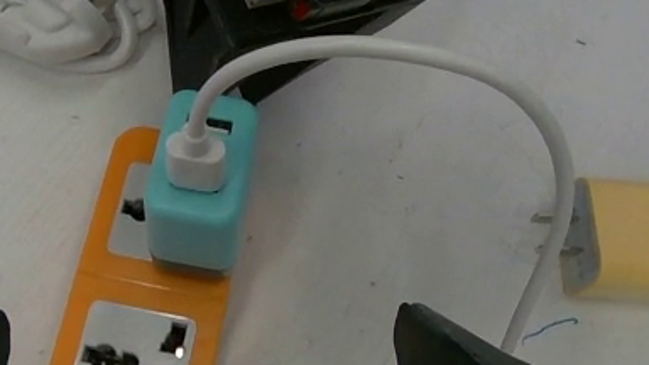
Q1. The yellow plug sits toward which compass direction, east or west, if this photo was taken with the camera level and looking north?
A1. east

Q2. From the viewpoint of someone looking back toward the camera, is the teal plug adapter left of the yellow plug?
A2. no

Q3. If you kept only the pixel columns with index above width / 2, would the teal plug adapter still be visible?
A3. no

